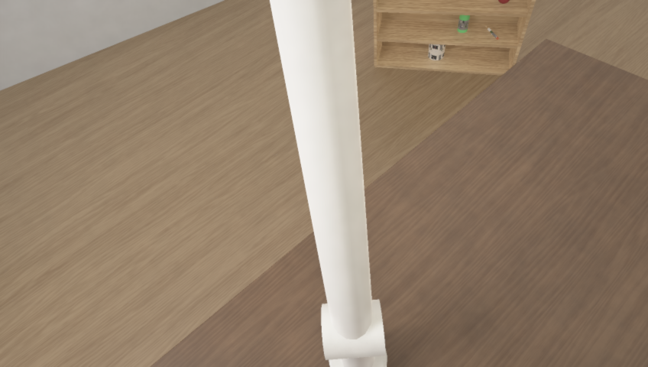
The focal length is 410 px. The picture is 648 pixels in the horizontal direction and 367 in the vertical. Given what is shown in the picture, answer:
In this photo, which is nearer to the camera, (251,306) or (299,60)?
(299,60)

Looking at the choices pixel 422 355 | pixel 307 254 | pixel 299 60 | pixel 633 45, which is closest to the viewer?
pixel 299 60

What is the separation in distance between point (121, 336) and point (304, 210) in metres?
0.816

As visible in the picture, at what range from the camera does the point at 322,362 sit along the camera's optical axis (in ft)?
2.025

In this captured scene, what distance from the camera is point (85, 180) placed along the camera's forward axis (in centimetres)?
196.0

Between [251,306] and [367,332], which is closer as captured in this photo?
[367,332]

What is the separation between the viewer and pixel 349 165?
11.94 inches

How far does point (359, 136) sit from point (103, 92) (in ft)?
8.103

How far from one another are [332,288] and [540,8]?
2.585m

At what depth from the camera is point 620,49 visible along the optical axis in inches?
82.63

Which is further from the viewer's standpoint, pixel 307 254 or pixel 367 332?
pixel 307 254

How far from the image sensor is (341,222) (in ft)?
1.099

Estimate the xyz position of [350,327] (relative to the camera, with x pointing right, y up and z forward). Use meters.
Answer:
(0.028, -0.154, 0.439)

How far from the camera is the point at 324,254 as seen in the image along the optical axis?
0.370 m

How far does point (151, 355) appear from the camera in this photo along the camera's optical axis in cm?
142.9

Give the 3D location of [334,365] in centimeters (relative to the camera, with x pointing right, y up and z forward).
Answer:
(1.5, -25.6, 58.0)

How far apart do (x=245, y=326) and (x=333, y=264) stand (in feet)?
1.171

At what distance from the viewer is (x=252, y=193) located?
5.921 ft

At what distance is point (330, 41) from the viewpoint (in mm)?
241

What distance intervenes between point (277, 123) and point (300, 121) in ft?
5.900

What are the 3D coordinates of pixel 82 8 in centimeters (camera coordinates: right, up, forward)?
(-141.7, 102.6, 241.6)

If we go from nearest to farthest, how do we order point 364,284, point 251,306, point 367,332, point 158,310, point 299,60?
point 299,60 < point 364,284 < point 367,332 < point 251,306 < point 158,310

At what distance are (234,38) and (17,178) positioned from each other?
139.1 cm
